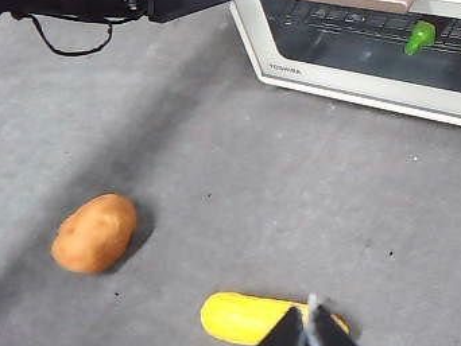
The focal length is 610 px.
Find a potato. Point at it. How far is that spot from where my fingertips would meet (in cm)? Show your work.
Where the fingertips would meet: pixel (308, 321), depth ≈ 13.4 cm
Potato: pixel (96, 233), depth ≈ 60.3 cm
Ahead = object depth - fingertip depth = 60.3 - 13.4 = 46.9 cm
Right of the fingertips ≈ -21.0 cm
Down from the fingertips ≈ 0.4 cm
Distance = √(ahead² + right² + down²) = √(46.9² + (-21.0)² + 0.4²) = 51.4 cm
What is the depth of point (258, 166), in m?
0.673
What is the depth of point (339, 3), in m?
0.511
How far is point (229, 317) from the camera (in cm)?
52.7
